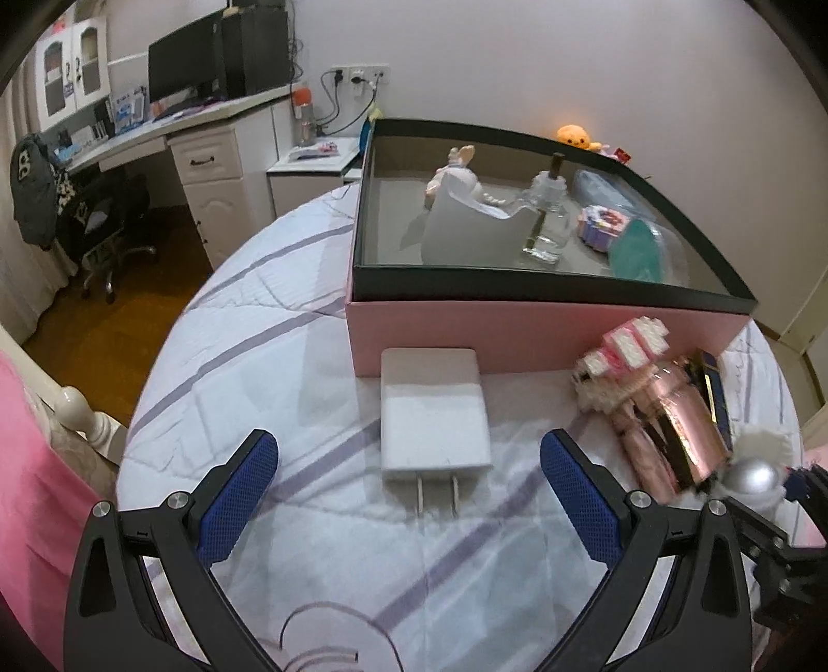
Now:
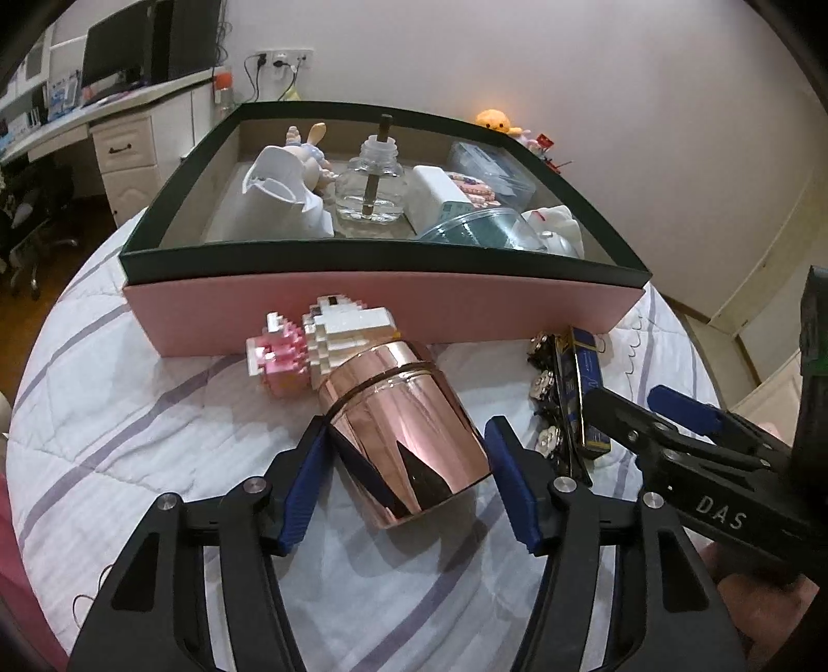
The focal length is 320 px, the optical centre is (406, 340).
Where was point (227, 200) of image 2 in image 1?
[383, 217]
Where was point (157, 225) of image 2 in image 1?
[361, 237]
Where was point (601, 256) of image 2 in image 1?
[716, 285]
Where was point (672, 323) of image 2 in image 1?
[762, 345]
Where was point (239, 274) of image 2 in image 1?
[493, 300]
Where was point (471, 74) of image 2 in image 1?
[547, 89]
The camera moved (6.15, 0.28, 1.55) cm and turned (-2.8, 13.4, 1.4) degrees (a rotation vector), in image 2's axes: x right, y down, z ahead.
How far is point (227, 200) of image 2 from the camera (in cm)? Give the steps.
Same point in image 1: (383, 217)
Lens distortion: too large to triangulate
Estimated depth: about 19.1 cm
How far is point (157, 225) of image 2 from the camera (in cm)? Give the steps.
Same point in image 1: (361, 237)
Lens distortion: too large to triangulate
Estimated depth: about 10.2 cm
